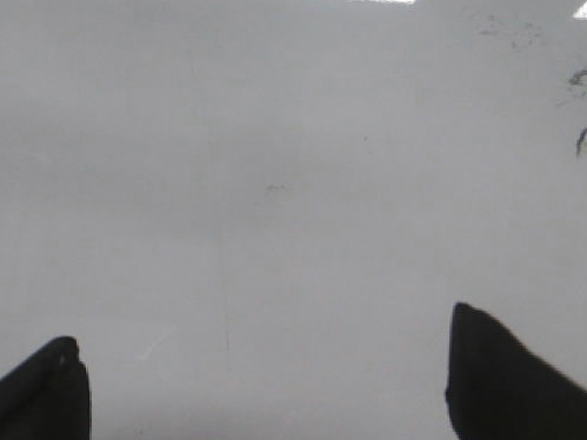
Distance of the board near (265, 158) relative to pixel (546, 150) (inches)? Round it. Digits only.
6
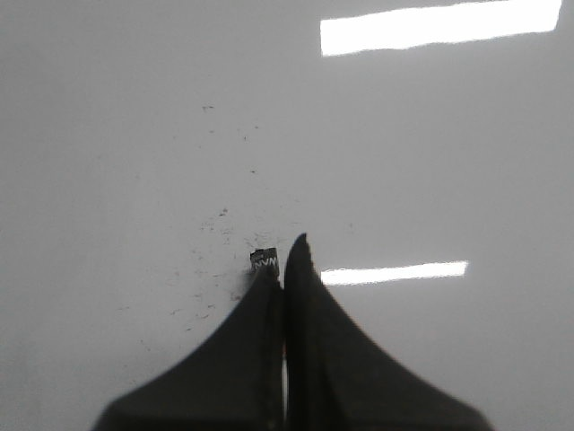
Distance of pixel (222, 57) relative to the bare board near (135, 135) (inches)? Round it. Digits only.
4
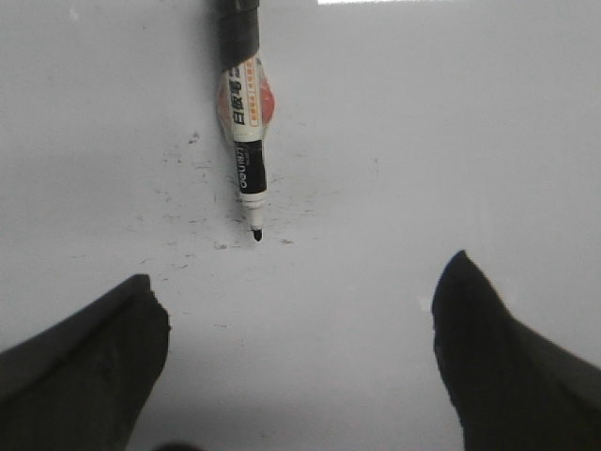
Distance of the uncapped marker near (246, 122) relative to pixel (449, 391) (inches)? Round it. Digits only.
6
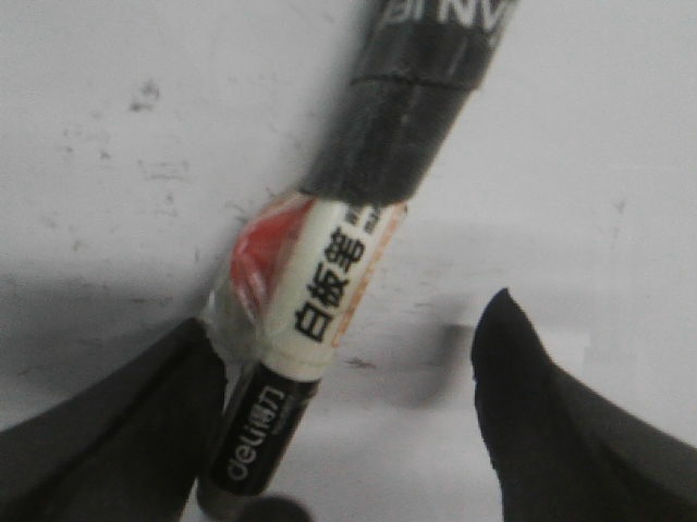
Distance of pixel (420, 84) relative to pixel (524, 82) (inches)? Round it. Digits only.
1
